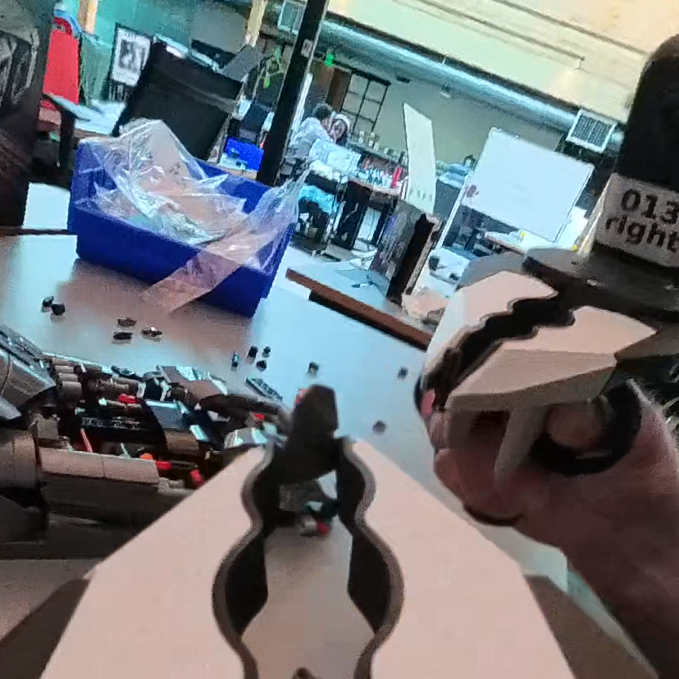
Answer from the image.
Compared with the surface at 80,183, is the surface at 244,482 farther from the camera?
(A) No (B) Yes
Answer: A
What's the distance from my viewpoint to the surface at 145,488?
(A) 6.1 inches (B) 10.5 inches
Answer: B
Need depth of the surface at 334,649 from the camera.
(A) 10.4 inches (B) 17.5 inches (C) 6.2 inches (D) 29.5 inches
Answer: A
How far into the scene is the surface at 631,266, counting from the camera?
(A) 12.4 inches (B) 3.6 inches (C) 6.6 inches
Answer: A
